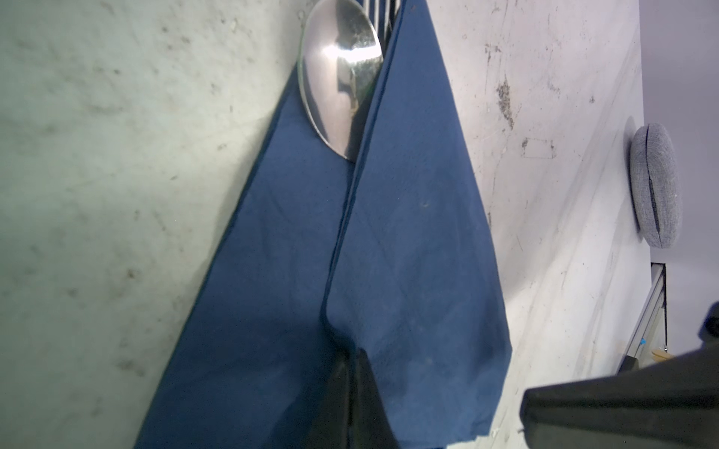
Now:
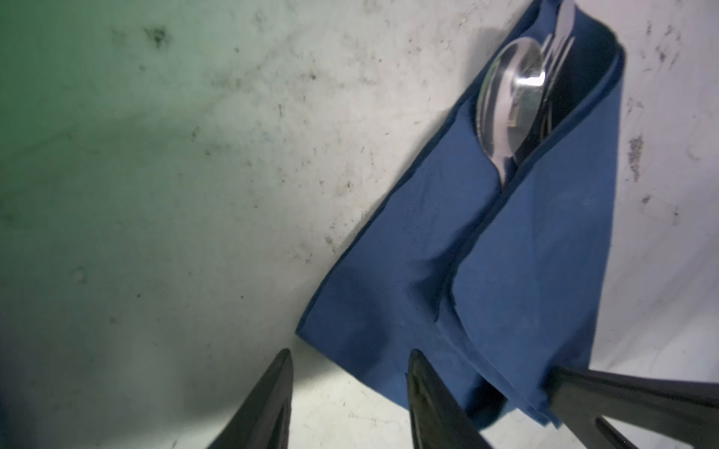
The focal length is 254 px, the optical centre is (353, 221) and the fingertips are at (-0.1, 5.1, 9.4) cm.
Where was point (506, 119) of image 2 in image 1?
[348, 105]
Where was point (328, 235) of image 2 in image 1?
[121, 358]
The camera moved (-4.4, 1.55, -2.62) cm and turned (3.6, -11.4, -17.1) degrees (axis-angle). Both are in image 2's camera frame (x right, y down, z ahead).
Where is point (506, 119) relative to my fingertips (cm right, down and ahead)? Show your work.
Match in image 1: (348, 105)
Lens distortion: small
Without the rotation = (348, 105) rotated by (-3.6, 11.4, 17.1) degrees = (430, 132)
Disparity in x = 430 - 506 = -76 px
Pixels from centre = 430 - 353 = 77 px
Depth = (focal length * move right - pixels from centre * move ahead) / disparity = (254 * (-4.4) - 77 * (-2.62)) / (-76) = (-1117.6 - (-201.74)) / (-76) = -915.86 / (-76) = 12.1 cm
Right of the camera: about 7.3 cm
Down from the camera: about -4.6 cm
From the fingertips = (right, down, depth) - fingertips = (7.3, -4.6, 12.1) - (-0.1, 5.1, 9.4) = (7.4, -9.7, 2.7) cm
Between the fingers? no
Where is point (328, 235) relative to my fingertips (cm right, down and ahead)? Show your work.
Match in image 1: (121, 358)
Lens distortion: small
Without the rotation = (121, 358) rotated by (-3.6, 11.4, 17.1) degrees = (169, 297)
Disparity in x = 169 - 328 = -159 px
Pixels from centre = 169 - 353 = -184 px
Depth = (focal length * move right - pixels from centre * move ahead) / disparity = (254 * (-4.4) - (-184) * (-2.62)) / (-159) = (-1117.6 - 482.08) / (-159) = -1599.68 / (-159) = 10.1 cm
Right of the camera = (x - centre x) * depth / focal length = (328 - 353) * 10.1 / 254 = -1.0 cm
Down from the camera = (y - centre y) * depth / focal length = (235 - 221) * 10.1 / 254 = 0.6 cm
From the fingertips = (right, down, depth) - fingertips = (-1.0, 0.6, 10.1) - (-0.1, 5.1, 9.4) = (-0.9, -4.5, 0.7) cm
Between the fingers? no
